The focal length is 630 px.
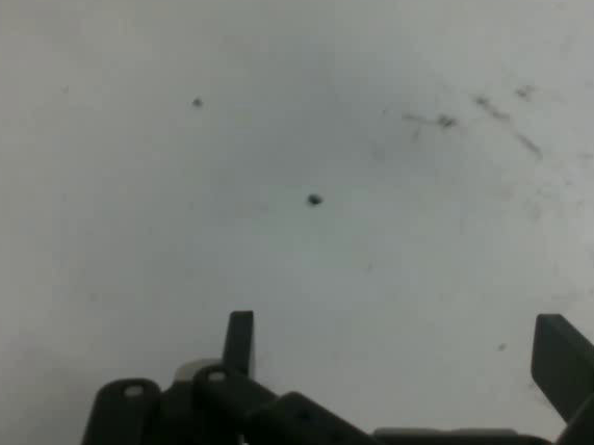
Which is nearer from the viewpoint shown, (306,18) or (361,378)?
(361,378)

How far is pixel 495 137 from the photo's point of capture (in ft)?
1.116

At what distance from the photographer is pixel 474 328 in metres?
0.325

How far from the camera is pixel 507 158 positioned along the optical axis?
1.111 feet

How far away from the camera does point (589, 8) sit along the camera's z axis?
1.151 feet

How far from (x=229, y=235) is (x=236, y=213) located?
0.48 inches

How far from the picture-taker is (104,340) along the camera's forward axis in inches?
12.45

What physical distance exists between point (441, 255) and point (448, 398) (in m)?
0.072

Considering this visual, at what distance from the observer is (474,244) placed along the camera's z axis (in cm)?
33.2

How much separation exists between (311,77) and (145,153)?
0.099 metres

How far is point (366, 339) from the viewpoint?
0.323 meters

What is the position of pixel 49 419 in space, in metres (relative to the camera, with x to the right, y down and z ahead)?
(-0.121, 0.096, 0.309)

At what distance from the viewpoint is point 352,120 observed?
0.341 m

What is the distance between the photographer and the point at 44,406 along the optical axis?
12.22 inches

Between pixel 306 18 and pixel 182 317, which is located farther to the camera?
pixel 306 18

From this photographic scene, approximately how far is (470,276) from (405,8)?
0.151m

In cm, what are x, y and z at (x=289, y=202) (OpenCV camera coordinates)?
(-0.4, -1.1, 33.2)

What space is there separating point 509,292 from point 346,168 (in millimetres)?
105

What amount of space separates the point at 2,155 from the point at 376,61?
0.205 metres

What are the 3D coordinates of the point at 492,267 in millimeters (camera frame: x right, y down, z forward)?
(101, 23, 330)
